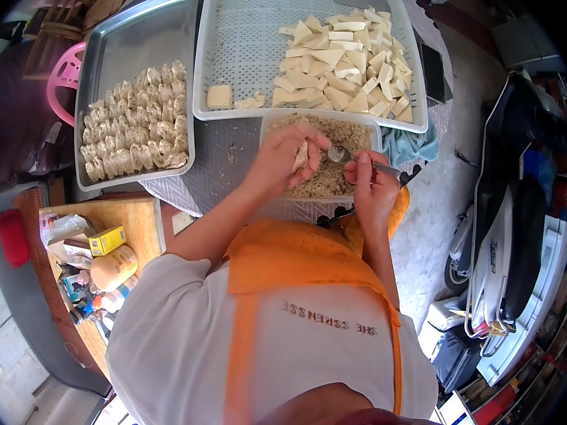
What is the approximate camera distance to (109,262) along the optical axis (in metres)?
0.446

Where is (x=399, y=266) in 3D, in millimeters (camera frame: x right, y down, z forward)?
(753, 339, 1233)

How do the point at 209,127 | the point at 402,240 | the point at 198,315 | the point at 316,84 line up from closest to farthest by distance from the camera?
the point at 198,315, the point at 316,84, the point at 209,127, the point at 402,240

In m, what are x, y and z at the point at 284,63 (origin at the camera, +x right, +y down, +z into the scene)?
(0.007, -0.281, 0.341)

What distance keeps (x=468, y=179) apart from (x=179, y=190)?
1.593 meters

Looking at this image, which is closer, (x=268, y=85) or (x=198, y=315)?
(x=198, y=315)

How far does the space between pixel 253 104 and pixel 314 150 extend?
16.6 cm

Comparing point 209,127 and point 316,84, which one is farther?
point 209,127

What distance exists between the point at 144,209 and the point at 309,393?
631 mm

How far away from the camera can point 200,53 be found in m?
0.302

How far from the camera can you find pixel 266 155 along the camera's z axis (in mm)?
270

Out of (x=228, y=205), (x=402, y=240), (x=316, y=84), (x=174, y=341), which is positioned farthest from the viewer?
(x=402, y=240)

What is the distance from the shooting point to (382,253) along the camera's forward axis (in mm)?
333

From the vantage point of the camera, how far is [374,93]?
35.9cm

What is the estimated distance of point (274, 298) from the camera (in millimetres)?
196

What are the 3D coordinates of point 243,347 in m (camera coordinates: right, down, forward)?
(-0.031, 0.107, 0.147)

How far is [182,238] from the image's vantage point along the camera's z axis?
319 mm

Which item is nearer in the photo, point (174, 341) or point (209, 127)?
point (174, 341)

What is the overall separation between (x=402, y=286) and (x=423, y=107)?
1282mm

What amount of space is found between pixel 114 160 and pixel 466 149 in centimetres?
171.8

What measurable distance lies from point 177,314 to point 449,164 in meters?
1.565

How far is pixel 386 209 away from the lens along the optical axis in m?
0.298

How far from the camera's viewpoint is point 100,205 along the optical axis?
1.762 feet
